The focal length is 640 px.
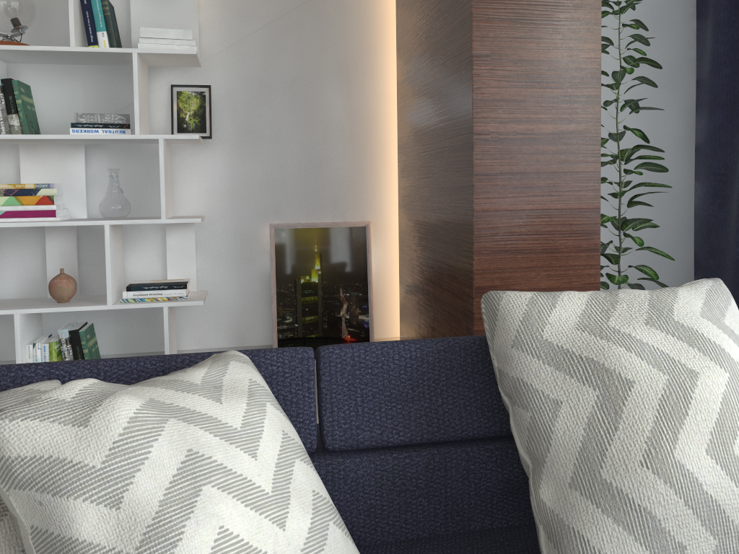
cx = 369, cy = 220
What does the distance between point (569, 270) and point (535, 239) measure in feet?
0.55

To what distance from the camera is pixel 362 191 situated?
10.5 ft

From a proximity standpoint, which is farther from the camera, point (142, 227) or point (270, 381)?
point (142, 227)

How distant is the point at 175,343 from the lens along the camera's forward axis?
300cm

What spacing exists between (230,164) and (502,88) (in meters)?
1.48

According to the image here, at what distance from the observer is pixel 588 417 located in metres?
0.89

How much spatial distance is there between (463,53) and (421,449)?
4.76ft

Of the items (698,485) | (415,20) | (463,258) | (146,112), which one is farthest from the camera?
(146,112)

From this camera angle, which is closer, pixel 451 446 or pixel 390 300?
pixel 451 446

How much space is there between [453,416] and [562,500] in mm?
242

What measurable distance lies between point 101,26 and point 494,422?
2.43m

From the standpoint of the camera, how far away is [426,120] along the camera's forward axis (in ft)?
8.49

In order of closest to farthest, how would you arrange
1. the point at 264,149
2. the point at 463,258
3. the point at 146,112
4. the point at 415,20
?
the point at 463,258 → the point at 415,20 → the point at 146,112 → the point at 264,149

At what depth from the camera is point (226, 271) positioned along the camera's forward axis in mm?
3078

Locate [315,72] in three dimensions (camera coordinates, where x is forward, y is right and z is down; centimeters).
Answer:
(311, -27, -72)

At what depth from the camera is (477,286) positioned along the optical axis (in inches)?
82.4

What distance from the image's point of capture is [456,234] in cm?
225

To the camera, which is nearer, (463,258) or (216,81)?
(463,258)

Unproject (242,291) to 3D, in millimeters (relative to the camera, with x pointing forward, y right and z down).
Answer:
(3098, -619, 345)

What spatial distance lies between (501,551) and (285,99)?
8.07ft

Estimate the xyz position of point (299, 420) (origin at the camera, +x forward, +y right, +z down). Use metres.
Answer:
(1.01, -0.11, 0.32)

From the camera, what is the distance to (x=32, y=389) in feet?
2.89

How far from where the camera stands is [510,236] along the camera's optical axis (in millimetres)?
2106
